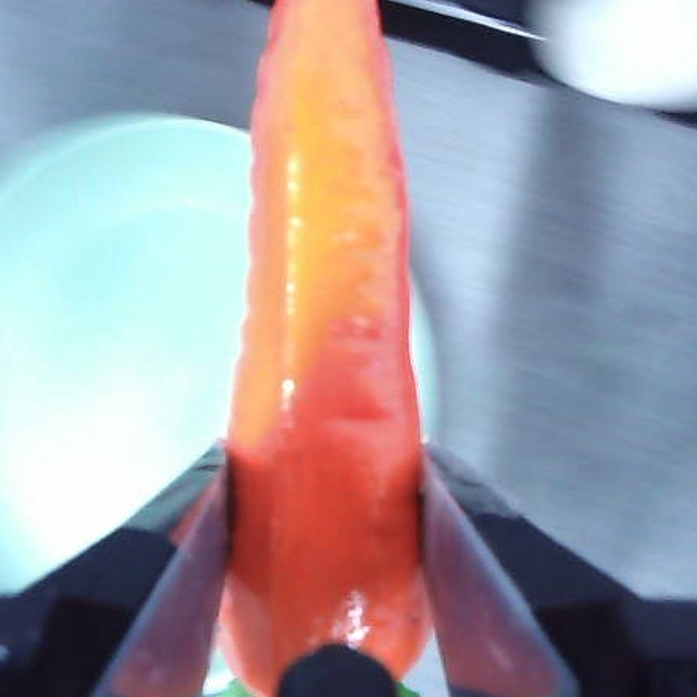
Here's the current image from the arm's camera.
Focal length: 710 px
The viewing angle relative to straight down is 14 degrees.
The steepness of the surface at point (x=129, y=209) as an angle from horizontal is 1 degree.
